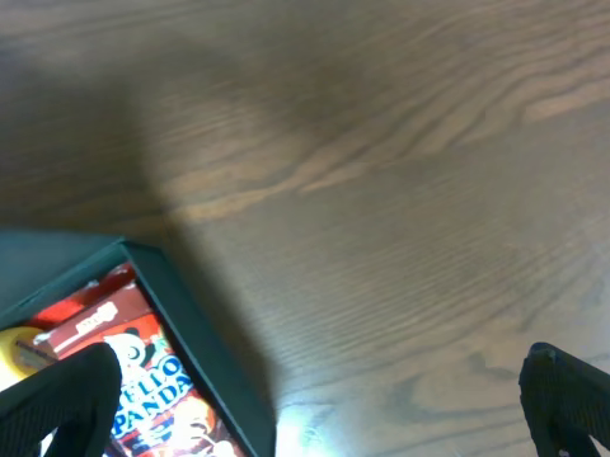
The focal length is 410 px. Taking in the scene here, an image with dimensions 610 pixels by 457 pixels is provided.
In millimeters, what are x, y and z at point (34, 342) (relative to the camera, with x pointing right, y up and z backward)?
(-190, -80, -295)

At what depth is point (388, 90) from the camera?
379mm

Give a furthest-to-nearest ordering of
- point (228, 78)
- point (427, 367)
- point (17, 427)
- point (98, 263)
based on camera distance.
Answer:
point (228, 78)
point (427, 367)
point (98, 263)
point (17, 427)

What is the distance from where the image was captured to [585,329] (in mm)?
360

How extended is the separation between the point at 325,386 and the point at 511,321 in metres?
0.174

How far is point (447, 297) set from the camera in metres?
0.359

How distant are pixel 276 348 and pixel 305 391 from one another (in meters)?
0.043

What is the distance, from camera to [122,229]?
355 millimetres

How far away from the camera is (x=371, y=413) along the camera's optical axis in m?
0.346

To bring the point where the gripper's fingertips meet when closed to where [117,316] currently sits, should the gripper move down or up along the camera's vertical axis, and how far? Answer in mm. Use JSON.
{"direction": "down", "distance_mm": 27}

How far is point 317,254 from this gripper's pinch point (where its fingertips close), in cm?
26.5

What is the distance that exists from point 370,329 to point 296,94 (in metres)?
0.220

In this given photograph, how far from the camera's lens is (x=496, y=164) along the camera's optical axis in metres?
0.375

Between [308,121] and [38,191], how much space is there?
9.44 inches

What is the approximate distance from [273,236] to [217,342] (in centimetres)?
9.9

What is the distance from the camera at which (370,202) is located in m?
0.367

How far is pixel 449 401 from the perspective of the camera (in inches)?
13.74

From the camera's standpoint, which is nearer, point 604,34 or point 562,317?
point 562,317

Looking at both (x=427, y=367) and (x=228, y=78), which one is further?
(x=228, y=78)

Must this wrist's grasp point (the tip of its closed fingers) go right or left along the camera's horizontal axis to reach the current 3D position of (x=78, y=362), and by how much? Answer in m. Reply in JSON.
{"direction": "left", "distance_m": 0.048}

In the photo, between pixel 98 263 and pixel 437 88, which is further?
pixel 437 88

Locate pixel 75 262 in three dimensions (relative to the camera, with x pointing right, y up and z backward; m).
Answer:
(-0.192, -0.028, -0.351)

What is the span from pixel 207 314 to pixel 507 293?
0.263 meters

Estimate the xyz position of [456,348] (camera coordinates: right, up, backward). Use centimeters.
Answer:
(13.3, -10.5, -35.4)

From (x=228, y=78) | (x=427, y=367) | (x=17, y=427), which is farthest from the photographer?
(x=228, y=78)

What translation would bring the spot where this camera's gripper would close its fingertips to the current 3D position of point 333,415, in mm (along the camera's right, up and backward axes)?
(21, -122, -249)

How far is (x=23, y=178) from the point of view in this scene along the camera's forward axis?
35.8 cm
